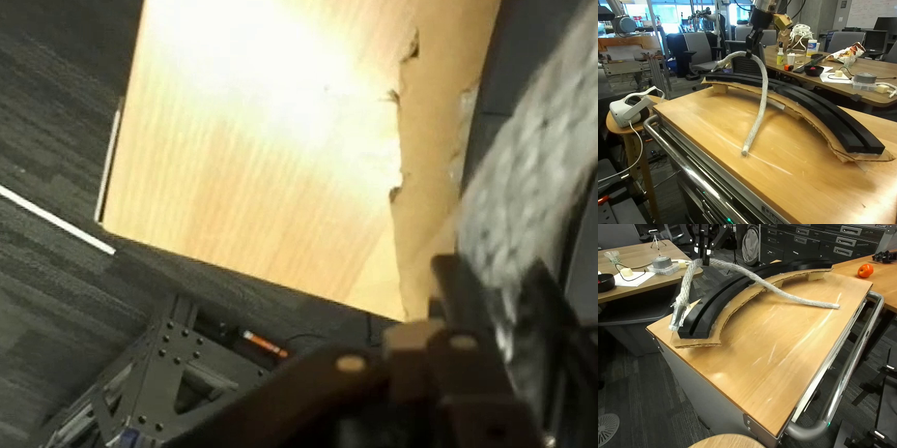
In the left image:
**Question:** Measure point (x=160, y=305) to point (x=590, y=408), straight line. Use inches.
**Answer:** About 72.6 in apart.

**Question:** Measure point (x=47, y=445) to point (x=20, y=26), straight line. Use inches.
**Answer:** About 52.4 in apart.

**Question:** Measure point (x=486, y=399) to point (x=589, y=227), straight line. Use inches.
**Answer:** About 6.1 in apart.

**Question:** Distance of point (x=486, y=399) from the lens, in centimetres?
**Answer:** Close to 10.0 cm.

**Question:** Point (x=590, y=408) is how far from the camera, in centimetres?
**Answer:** It's about 12.0 cm away.

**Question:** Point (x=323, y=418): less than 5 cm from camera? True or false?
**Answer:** False.

